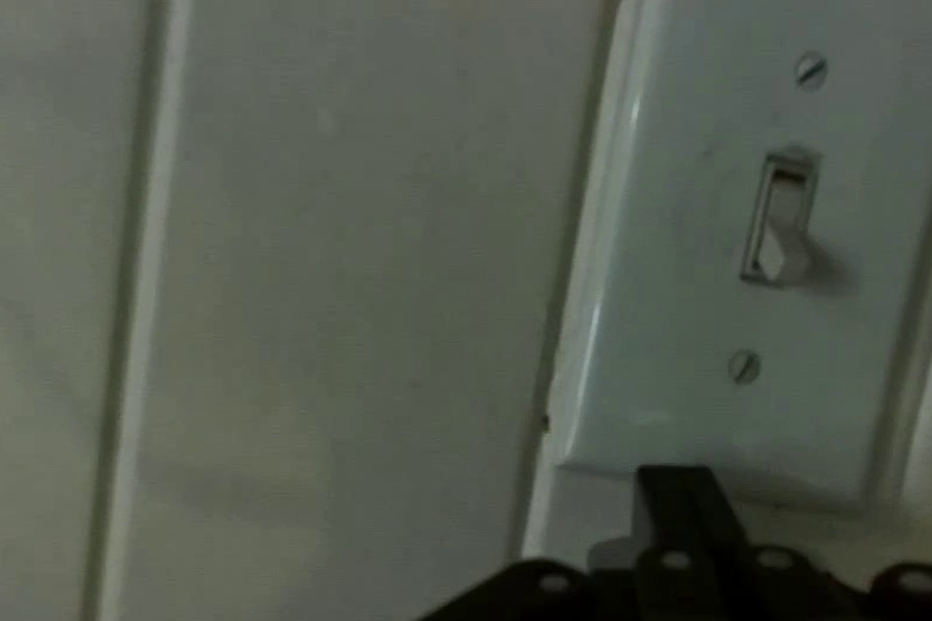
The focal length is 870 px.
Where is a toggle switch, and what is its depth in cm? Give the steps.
Position in the image: (775, 263)
Edges: (772, 283), (801, 159)
Span in the image = √((801 − 772)² + (283 − 159)²) = 127 px
Real span ≈ 2.5 cm
Distance = focal length × real span / span in the image = 870 × 2.5 / 127 = 17.1 cm
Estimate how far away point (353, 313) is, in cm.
17.0
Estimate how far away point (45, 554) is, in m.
0.168
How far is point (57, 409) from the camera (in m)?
0.165
